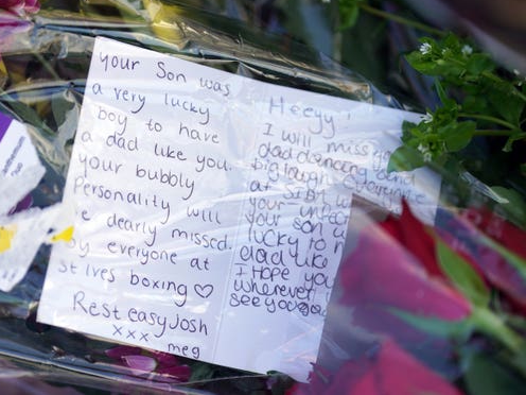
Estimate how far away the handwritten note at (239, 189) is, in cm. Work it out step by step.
Edges: (75, 134), (433, 222)
Real span ≈ 16.1 cm
Apparent span = √((433 − 75)² + (222 − 134)²) = 369 px
Focal length ≈ 2020 px
Distance = focal length × real span ÷ apparent span = 2020 × 16.1 ÷ 369 = 88.1 cm
